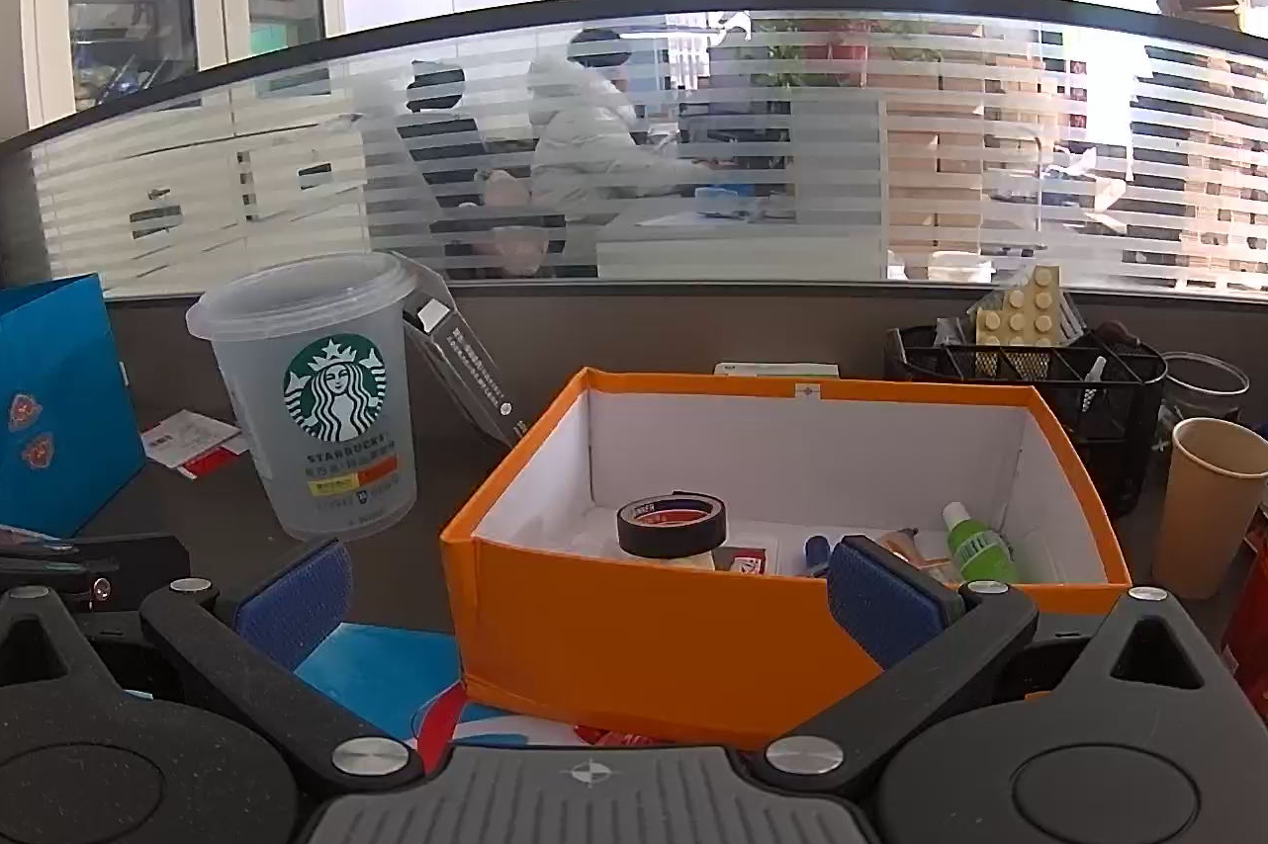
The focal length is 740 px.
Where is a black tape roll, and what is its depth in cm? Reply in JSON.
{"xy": [673, 523], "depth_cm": 36.0}
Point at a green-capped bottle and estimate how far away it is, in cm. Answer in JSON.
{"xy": [969, 540], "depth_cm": 38.4}
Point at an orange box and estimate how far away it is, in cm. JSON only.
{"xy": [663, 628], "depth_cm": 28.1}
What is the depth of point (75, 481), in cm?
52.1
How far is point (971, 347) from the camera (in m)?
0.467
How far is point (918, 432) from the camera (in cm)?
41.9
